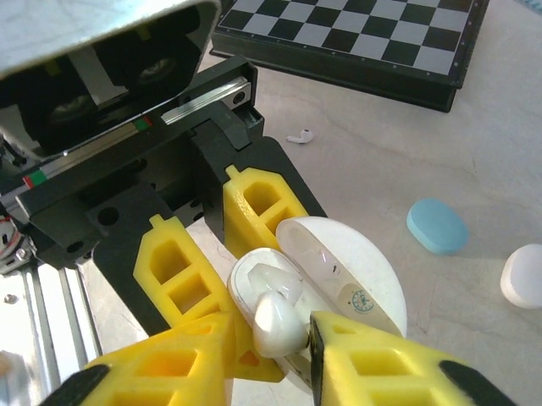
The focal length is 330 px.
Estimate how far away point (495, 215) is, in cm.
34.7
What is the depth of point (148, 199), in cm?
9.9
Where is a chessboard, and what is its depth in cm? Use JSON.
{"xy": [400, 50], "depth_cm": 41.6}
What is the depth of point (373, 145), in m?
0.405
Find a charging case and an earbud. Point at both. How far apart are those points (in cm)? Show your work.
Charging case: pixel (349, 279), depth ≈ 8.9 cm
Earbud: pixel (279, 331), depth ≈ 8.5 cm
Gap in the image plane ≈ 2.3 cm
Depth gap = 8.9 - 8.5 = 0.4 cm
Straight-line distance = sqrt(gap in the image plane^2 + depth gap^2) = sqrt(2.3^2 + 0.4^2) = 2.3 cm
